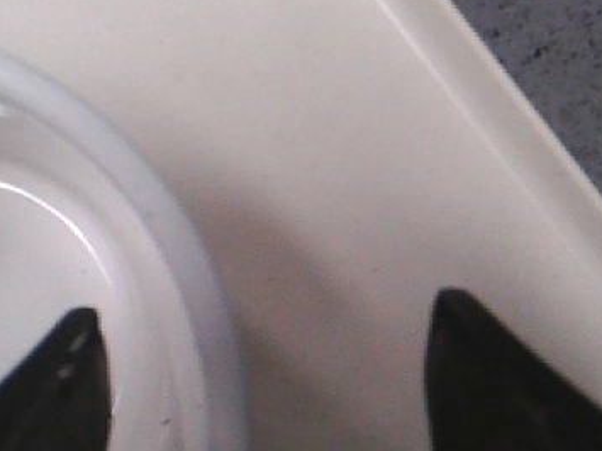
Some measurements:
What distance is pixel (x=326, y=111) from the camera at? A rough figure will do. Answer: The camera is 195 millimetres from pixel (x=326, y=111).
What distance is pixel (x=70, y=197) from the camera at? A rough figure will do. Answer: The camera is 180 millimetres from pixel (x=70, y=197).
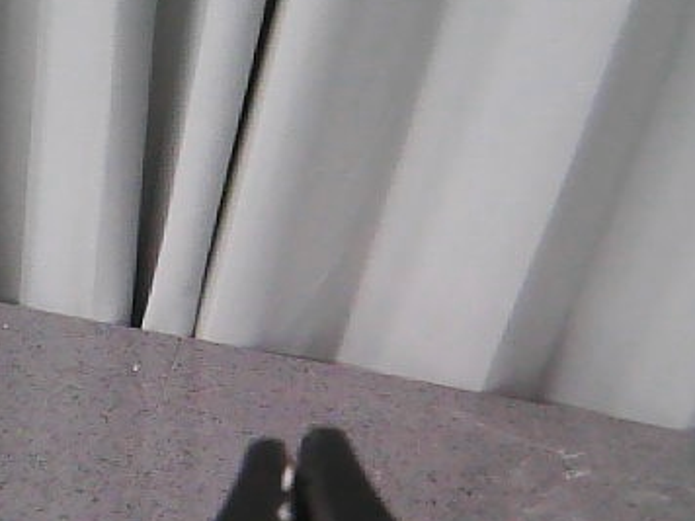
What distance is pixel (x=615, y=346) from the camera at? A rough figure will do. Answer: The camera is 792 millimetres from pixel (x=615, y=346).
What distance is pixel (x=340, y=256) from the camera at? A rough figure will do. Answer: The camera is 759 millimetres from pixel (x=340, y=256).
